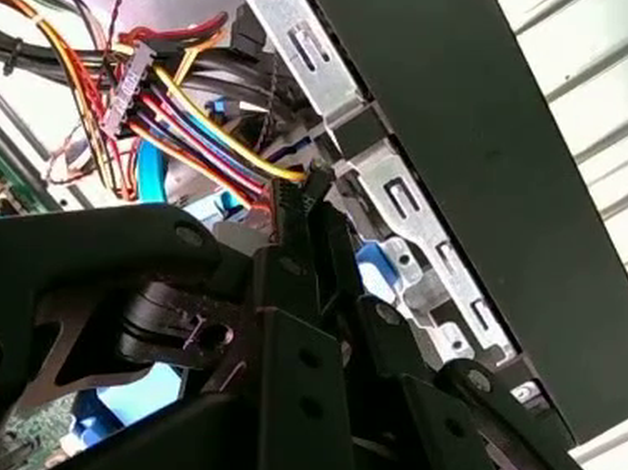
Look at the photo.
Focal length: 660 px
Give the depth of the point at (542,384) relative to the camera.
209 mm
Given 60 mm, is the point at (204,240) nearer the camera than that?
no
depth of the point at (475,250)
187 mm
the depth at the point at (430,2)?
160 mm
the camera and the point at (287,122) more than 100 mm apart?
yes
Quick one: the point at (25,100) or the point at (42,420), which is farther out from the camera?
the point at (42,420)
